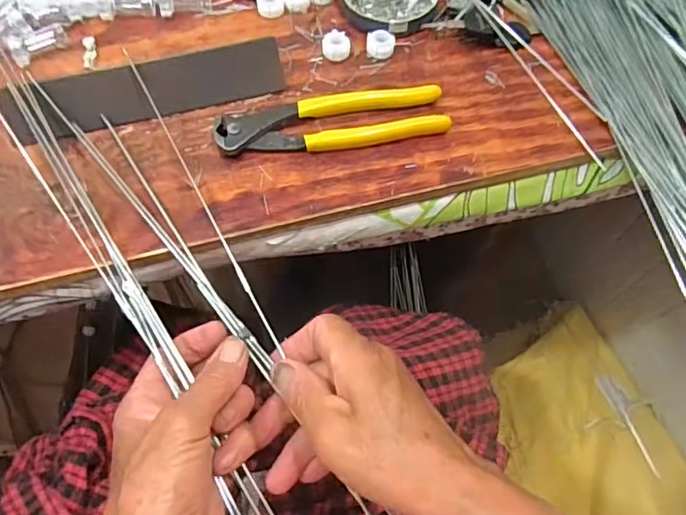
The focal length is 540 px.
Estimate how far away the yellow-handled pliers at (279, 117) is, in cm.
39.0
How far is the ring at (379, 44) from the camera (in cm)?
42.7
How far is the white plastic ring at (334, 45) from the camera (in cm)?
42.2
